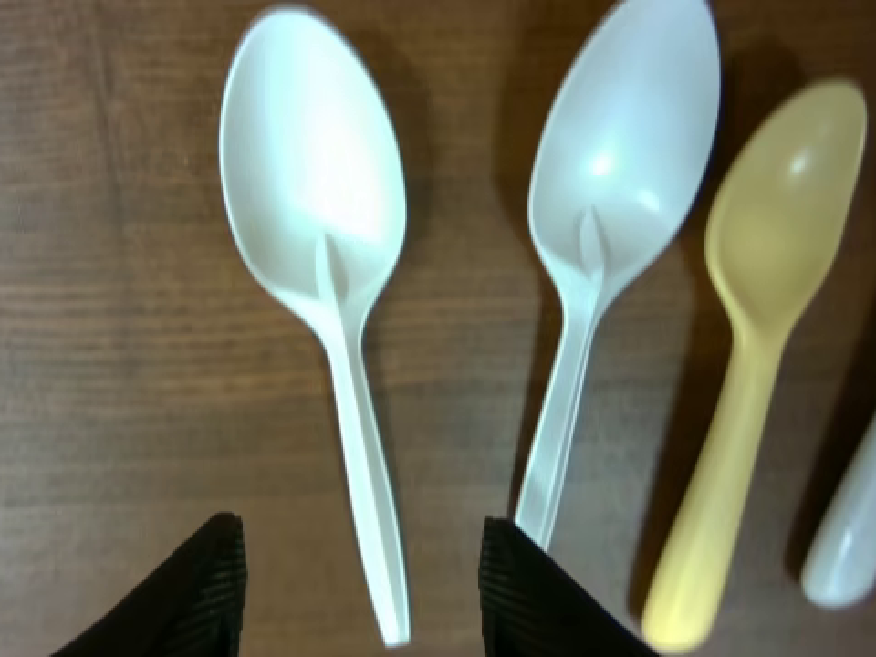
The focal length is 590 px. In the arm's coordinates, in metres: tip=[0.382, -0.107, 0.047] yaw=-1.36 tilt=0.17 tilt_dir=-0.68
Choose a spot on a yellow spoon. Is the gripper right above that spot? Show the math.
Yellow spoon: at (787, 190)
Where the gripper would land: (333, 399)
Gap right in the picture ~ 0.100 m
Gap up in the picture ~ 0.050 m
Picture right, in the arm's axes = (cos(yaw), sin(yaw)) = (cos(-1.36), sin(-1.36)) = (0.209, -0.978)
Picture up, in the arm's axes = (-sin(yaw), cos(yaw)) = (0.978, 0.209)
Move = gap right * picture right + gap up * picture up = 0.100 * (0.209, -0.978) + 0.050 * (0.978, 0.209) = (0.070, -0.087) m
Target = tip + move = (0.382, -0.107) + (0.070, -0.087) = (0.452, -0.194) m
Length of the move = sqrt(0.070**2 + (-0.087)**2) = 0.112 m
Lined up (within 0.02 m)? 0.112 >= 0.02, so no
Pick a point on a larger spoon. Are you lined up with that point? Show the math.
Larger spoon: at (312, 170)
Where the gripper would land: (333, 399)
Gap right in the picture ~ -0.005 m
Gap up in the picture ~ 0.055 m
Picture right, in the arm's axes = (cos(yaw), sin(yaw)) = (cos(-1.36), sin(-1.36)) = (0.209, -0.978)
Picture up, in the arm's axes = (-sin(yaw), cos(yaw)) = (0.978, 0.209)
Move = gap right * picture right + gap up * picture up = -0.005 * (0.209, -0.978) + 0.055 * (0.978, 0.209) = (0.053, 0.016) m
Target = tip + move = (0.382, -0.107) + (0.053, 0.016) = (0.435, -0.091) m
Length of the move = sqrt(0.053**2 + 0.016**2) = 0.055 m
Lined up (within 0.02 m)? 0.055 >= 0.02, so no
